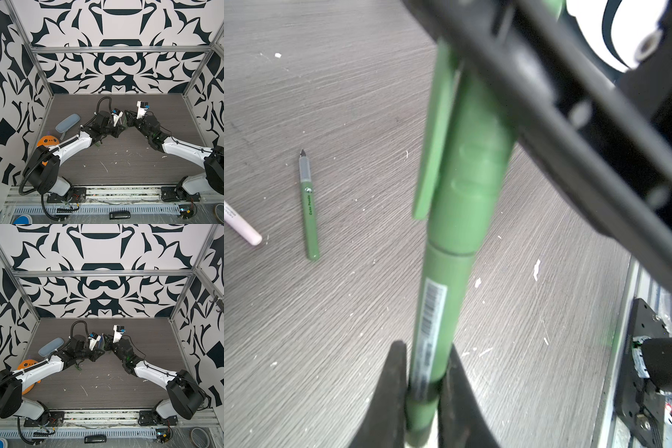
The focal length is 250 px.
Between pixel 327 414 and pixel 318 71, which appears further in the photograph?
pixel 318 71

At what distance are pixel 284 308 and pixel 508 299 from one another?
0.264 metres

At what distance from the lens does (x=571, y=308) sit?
0.403 meters

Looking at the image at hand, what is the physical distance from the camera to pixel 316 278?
23.3cm

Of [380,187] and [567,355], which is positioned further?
[567,355]

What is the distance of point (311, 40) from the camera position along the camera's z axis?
1.180ft

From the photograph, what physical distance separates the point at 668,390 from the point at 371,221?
17.86 inches

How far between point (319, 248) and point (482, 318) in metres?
0.204

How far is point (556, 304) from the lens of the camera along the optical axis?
0.390 meters

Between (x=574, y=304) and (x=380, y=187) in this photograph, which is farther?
(x=574, y=304)

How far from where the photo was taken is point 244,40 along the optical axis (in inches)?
11.73

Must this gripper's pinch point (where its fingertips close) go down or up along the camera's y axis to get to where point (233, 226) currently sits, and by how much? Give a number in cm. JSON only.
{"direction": "up", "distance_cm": 4.5}

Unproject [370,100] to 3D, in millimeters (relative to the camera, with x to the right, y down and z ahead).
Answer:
(-120, -179, 368)

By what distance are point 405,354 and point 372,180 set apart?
0.259 meters

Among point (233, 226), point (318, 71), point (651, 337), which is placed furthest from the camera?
point (651, 337)

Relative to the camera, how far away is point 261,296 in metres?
0.204

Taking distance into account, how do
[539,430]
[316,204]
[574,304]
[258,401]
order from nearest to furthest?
1. [258,401]
2. [316,204]
3. [539,430]
4. [574,304]

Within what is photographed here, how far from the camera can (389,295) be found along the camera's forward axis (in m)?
0.264

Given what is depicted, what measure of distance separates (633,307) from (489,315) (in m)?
0.296

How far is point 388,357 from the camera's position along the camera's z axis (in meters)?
0.083

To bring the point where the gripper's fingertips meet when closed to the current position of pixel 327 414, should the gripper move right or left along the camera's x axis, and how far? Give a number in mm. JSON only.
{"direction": "left", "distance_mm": 88}

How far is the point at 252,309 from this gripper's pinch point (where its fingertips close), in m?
0.187

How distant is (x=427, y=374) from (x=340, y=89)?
0.387m

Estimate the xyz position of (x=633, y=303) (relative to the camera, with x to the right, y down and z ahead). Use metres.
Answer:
(0.311, 0.126, 0.472)

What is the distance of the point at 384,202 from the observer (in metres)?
0.307

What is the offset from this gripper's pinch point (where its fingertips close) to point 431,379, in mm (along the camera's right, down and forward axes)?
(7, -6, -24)

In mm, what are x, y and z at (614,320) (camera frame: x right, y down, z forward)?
(262, 144, 443)
